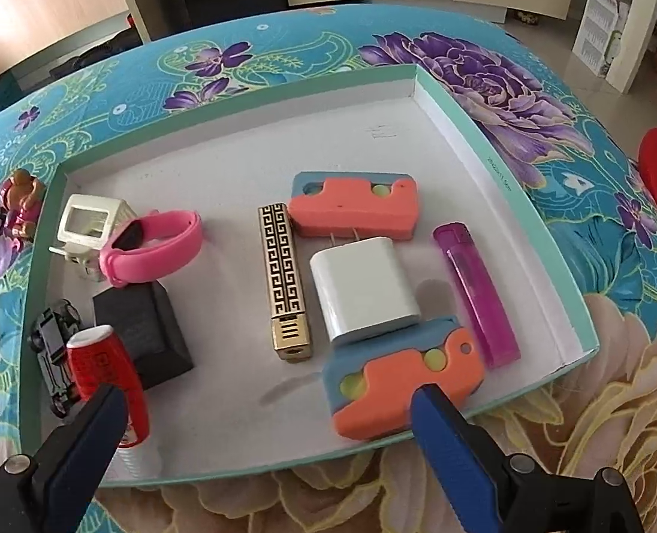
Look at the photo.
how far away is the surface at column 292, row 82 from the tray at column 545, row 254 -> roughly 0.199 metres
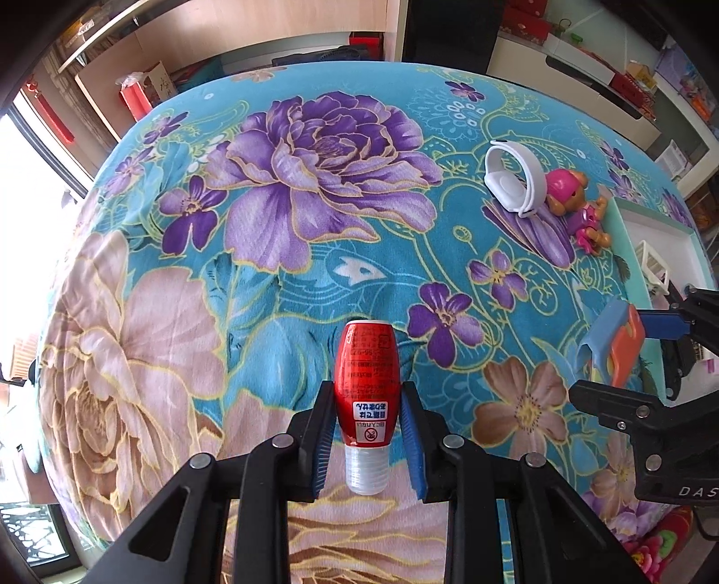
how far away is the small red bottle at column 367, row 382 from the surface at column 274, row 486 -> roughly 0.060 metres
